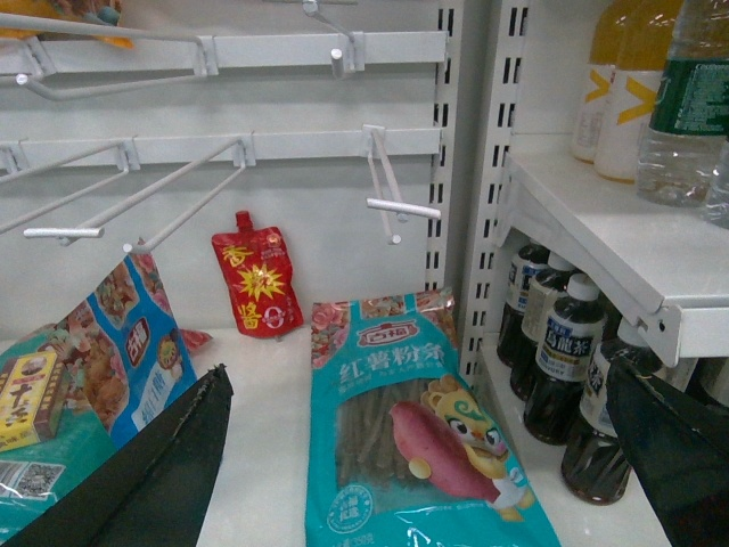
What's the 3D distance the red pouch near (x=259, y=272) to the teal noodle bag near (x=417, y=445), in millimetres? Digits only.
317
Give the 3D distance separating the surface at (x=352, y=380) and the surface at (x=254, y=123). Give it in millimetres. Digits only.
314
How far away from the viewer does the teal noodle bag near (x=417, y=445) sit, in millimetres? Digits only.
417
